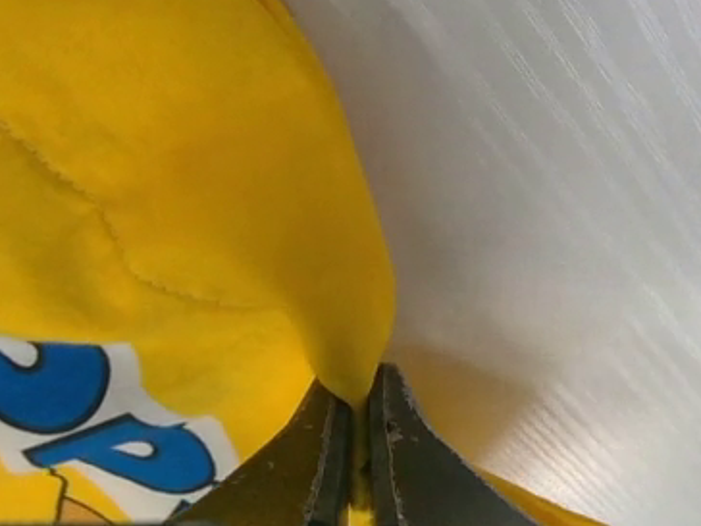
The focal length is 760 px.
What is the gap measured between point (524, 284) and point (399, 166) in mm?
35

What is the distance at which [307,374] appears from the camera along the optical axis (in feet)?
0.472

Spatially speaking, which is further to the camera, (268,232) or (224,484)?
(268,232)

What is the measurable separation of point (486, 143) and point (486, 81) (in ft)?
0.037

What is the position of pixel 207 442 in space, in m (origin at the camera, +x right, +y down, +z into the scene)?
(-0.029, 0.036, 0.154)

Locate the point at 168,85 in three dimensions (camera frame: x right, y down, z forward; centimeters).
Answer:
(-2.9, -2.8, 12.1)

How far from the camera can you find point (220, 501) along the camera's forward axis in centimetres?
8.1

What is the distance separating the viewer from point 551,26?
111 mm

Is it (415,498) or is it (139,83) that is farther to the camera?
(139,83)

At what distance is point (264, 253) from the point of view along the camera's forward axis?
5.13 inches

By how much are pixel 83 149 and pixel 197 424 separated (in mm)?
58

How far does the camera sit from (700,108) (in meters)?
0.114

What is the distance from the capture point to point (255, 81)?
0.396 ft

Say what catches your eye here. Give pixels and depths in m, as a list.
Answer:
- yellow fabric (345,324): 0.138 m

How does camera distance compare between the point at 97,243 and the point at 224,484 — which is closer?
the point at 224,484

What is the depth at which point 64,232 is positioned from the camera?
0.422 feet

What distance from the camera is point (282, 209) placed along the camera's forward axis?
0.423 feet
